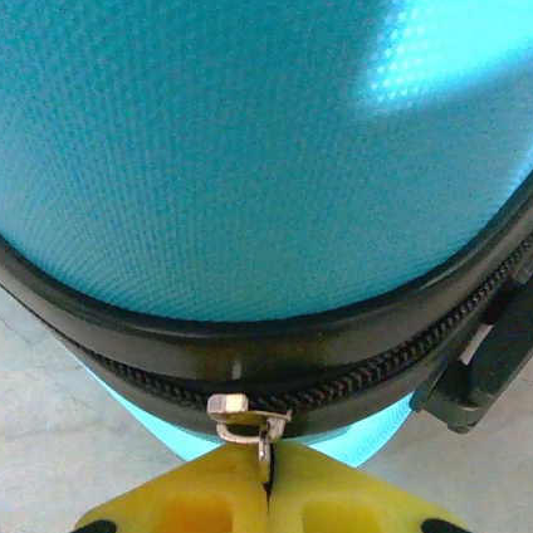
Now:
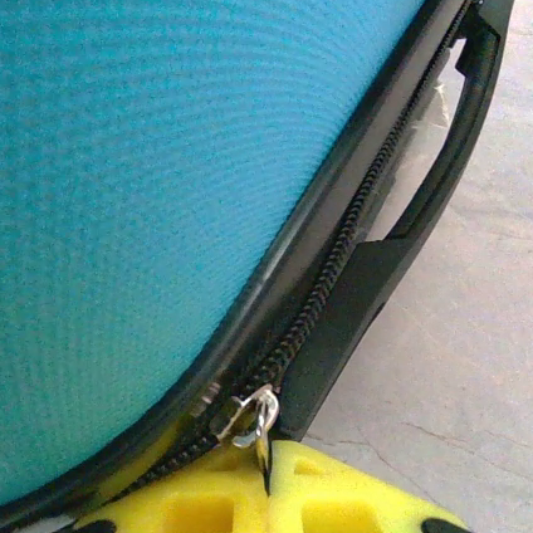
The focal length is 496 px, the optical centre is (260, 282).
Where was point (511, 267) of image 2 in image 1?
out of view
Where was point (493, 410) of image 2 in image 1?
out of view
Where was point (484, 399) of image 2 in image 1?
out of view
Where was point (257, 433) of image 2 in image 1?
moved
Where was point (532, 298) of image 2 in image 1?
out of view
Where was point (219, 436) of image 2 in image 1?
moved
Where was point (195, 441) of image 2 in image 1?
moved
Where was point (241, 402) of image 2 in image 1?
moved
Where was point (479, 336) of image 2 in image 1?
out of view
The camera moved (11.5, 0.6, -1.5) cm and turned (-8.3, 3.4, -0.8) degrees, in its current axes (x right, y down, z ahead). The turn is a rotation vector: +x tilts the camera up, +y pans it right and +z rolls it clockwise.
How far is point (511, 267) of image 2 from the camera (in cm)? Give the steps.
In image 1: out of view, so can't triangulate
Estimated depth ≈ 20.9 cm
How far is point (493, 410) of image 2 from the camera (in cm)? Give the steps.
In image 1: out of view, so can't triangulate
Estimated depth ≈ 17.8 cm
